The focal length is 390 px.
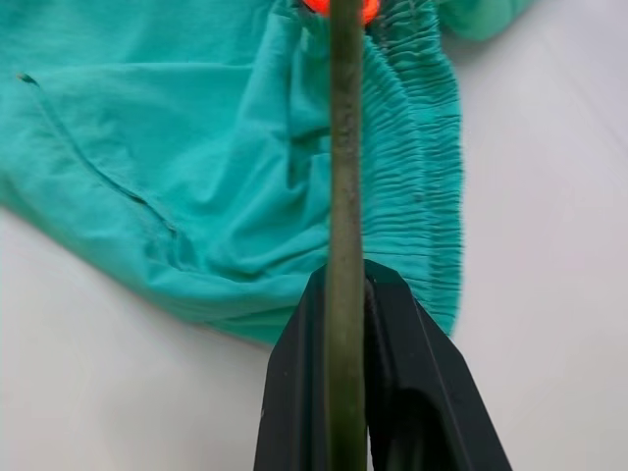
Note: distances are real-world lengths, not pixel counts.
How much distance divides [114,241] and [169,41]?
0.295 ft

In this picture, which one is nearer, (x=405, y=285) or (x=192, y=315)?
(x=405, y=285)

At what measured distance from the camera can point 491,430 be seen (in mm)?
56

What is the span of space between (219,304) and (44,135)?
3.39 inches

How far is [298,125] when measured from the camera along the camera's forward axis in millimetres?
135

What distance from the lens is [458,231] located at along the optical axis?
117mm

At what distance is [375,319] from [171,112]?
0.383 ft

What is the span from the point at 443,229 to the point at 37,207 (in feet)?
0.414

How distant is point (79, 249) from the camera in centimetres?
11.9

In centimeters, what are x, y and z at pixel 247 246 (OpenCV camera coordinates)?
(-1.9, 0.3, 12.1)

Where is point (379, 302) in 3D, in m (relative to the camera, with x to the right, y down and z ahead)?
(0.012, 0.012, 0.069)

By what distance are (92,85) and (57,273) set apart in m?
0.068

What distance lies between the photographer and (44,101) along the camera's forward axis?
0.134 meters

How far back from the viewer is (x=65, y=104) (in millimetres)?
135

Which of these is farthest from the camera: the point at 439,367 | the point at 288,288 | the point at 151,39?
the point at 151,39

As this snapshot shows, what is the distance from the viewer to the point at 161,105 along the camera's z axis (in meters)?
0.143

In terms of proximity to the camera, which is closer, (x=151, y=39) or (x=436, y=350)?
(x=436, y=350)

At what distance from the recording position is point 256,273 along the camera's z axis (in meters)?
0.116

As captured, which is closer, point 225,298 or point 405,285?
point 405,285

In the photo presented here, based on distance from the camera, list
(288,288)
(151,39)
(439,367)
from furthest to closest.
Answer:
1. (151,39)
2. (288,288)
3. (439,367)

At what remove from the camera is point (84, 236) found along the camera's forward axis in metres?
0.118

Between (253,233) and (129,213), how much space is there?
0.041m

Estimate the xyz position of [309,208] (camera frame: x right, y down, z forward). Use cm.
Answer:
(0.0, -0.9, 12.4)
